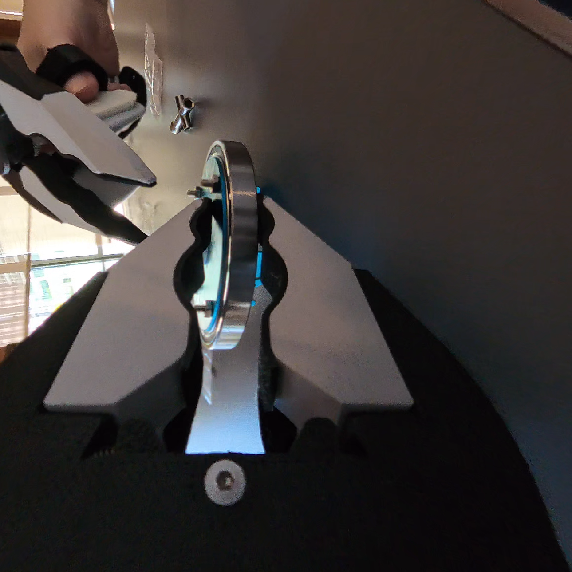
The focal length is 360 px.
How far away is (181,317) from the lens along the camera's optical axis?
0.265ft

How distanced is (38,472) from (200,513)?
0.087 ft

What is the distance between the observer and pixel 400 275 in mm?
106

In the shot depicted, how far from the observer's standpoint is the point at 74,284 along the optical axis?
3.779 metres

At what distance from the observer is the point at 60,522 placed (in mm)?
48

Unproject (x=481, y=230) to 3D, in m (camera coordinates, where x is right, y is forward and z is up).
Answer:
(0.041, 0.084, 0.014)

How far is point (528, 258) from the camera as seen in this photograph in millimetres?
77

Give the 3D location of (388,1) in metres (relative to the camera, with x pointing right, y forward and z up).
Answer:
(0.027, 0.090, 0.077)

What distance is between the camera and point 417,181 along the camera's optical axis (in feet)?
0.311

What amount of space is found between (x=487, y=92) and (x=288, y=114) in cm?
8.1

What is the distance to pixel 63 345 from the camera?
0.072 m

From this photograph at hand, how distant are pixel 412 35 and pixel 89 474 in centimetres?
11.3

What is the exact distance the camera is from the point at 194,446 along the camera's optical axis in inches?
15.43

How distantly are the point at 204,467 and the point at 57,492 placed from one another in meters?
0.020

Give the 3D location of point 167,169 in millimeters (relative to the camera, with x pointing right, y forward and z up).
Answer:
(-124, 341, 122)

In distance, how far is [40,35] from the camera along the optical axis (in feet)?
0.594

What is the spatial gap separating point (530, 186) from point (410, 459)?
0.179ft
